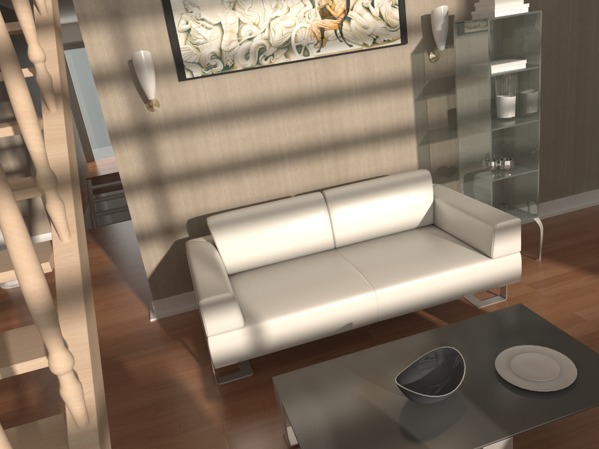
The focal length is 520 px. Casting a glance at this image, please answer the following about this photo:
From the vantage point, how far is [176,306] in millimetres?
3579

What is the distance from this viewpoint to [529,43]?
315 cm

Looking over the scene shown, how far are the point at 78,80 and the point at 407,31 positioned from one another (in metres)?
7.55

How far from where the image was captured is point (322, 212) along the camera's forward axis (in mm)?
3178

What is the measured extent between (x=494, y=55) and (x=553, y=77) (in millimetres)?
800

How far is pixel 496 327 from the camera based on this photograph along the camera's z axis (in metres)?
2.37

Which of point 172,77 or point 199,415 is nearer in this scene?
point 199,415

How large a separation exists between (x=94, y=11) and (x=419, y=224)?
232 centimetres

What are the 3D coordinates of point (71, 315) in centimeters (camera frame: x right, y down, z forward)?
(-61, 24, 139)

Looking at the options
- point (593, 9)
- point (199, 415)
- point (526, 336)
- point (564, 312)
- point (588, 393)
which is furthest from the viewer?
point (593, 9)

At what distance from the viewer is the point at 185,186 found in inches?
133

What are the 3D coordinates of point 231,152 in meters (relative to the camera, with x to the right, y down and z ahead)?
(-0.44, -0.47, 3.38)

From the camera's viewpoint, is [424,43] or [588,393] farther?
[424,43]

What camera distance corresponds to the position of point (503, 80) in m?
3.26

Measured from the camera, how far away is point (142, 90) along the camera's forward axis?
3.12 m

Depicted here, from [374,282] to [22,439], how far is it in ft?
6.07

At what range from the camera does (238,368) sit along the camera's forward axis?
2.87 m

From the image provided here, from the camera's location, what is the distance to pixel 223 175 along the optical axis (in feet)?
11.2

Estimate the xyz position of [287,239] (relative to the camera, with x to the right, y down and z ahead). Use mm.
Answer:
(-72, 90, 3133)

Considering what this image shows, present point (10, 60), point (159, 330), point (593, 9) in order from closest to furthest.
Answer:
point (10, 60)
point (159, 330)
point (593, 9)

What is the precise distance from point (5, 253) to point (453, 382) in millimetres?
1623

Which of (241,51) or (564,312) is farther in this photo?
(241,51)

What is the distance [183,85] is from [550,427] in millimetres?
2649
